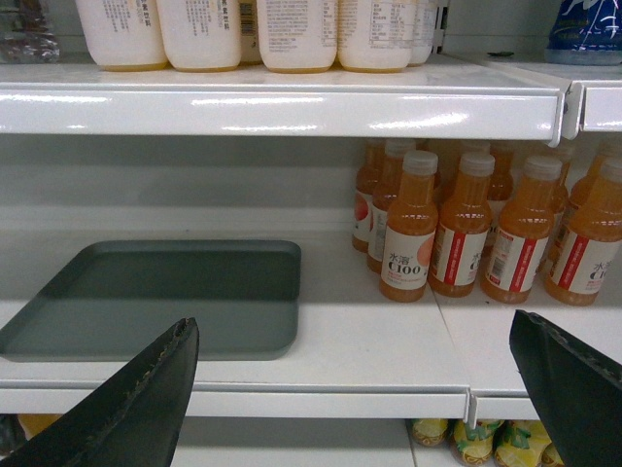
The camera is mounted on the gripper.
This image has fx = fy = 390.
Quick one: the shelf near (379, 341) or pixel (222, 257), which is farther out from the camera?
pixel (222, 257)
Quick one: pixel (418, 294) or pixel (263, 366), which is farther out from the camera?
pixel (418, 294)
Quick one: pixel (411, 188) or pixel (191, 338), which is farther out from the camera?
pixel (411, 188)
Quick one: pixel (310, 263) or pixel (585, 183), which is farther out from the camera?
pixel (310, 263)
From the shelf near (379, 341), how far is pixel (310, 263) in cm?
about 19.1 centimeters
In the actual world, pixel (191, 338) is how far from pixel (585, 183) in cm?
about 54.7 centimeters
